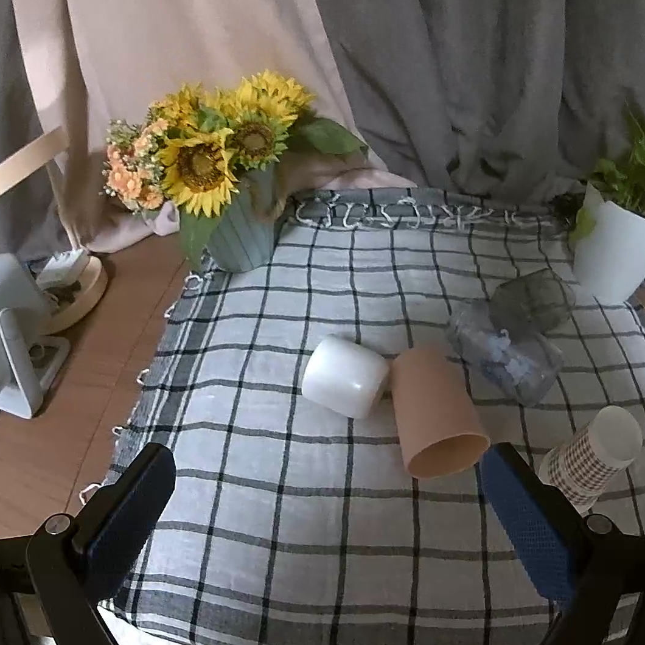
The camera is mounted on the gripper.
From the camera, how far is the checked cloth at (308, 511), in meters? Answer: 0.300m.
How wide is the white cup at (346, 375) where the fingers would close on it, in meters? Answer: 0.072m.
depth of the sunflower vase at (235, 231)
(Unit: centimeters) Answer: 47.6cm.
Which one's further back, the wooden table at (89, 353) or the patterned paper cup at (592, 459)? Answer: The wooden table.
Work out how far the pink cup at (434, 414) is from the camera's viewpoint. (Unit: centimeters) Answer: 28.3cm.
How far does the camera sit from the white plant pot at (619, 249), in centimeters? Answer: 37.0cm.
